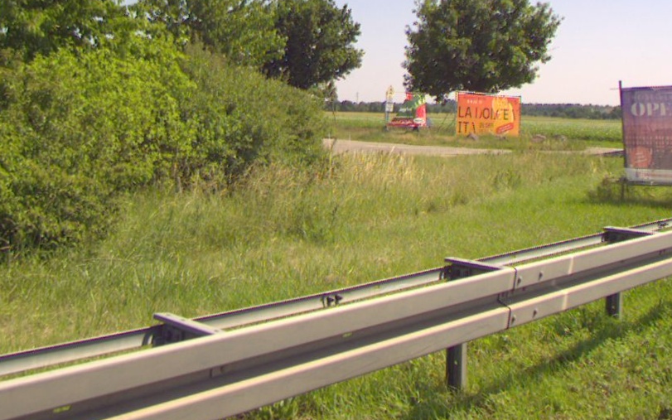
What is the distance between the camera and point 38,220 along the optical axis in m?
7.56

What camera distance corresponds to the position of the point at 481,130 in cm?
5158

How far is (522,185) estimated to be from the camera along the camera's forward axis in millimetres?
19509

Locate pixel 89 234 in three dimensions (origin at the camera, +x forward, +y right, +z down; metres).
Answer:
(8.25, -2.52, 0.26)

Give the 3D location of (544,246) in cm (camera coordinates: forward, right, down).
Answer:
(1015, 238, 38)

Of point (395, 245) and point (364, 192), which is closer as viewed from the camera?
point (395, 245)

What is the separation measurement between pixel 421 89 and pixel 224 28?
130 ft

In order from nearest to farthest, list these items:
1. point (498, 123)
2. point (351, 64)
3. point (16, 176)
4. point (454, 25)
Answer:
point (16, 176), point (498, 123), point (454, 25), point (351, 64)

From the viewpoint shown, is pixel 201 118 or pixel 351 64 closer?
pixel 201 118

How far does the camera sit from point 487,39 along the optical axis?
57.5m

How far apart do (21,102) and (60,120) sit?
1.67 ft

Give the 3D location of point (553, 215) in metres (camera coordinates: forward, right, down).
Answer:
(13.32, 3.26, 0.06)

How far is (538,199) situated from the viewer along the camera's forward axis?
16.8 m

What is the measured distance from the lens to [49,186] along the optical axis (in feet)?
25.9

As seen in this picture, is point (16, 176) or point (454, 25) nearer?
point (16, 176)

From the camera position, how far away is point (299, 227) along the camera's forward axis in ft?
37.3

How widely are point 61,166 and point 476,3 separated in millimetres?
52954

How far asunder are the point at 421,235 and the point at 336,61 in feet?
211

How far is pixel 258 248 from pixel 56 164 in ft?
8.64

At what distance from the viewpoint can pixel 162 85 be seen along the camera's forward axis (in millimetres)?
13491

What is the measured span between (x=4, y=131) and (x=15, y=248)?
1.19 metres

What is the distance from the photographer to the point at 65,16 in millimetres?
12216

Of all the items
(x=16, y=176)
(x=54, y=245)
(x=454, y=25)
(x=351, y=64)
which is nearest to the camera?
(x=16, y=176)
